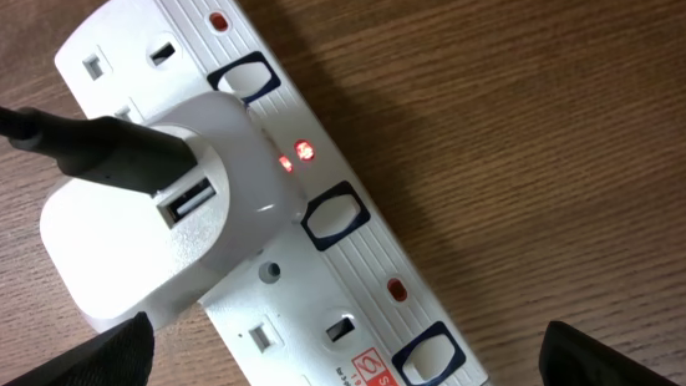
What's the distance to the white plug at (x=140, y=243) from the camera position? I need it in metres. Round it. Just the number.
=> 0.10
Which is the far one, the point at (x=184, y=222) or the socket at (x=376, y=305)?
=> socket at (x=376, y=305)
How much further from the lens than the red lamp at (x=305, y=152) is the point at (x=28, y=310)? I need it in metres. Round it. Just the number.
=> 0.03
